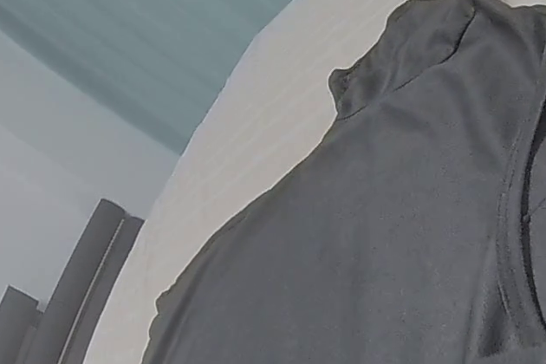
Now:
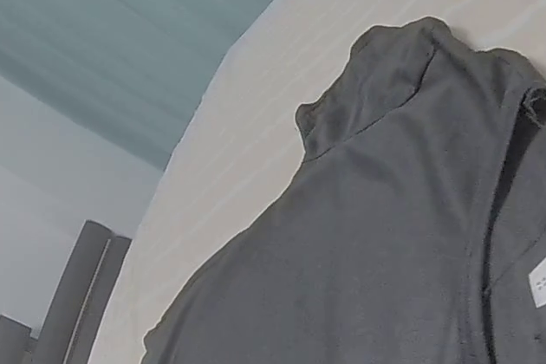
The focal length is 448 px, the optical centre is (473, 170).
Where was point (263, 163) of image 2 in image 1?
[291, 129]
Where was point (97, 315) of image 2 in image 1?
[105, 292]
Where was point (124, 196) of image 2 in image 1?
[141, 176]
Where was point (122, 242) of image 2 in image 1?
[135, 222]
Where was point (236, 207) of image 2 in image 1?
[260, 172]
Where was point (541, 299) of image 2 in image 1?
out of view
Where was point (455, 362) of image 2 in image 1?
[491, 285]
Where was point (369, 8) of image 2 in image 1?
out of view
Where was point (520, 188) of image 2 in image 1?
out of view
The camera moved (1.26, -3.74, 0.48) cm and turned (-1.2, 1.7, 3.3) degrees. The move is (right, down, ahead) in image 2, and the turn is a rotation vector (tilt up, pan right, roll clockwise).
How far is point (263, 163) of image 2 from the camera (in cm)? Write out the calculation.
Same point in image 1: (291, 129)
Lens distortion: too large to triangulate
Depth ≈ 50.5 cm
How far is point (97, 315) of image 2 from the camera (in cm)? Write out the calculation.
Same point in image 1: (105, 292)
Lens distortion: too large to triangulate
Depth ≈ 171.2 cm
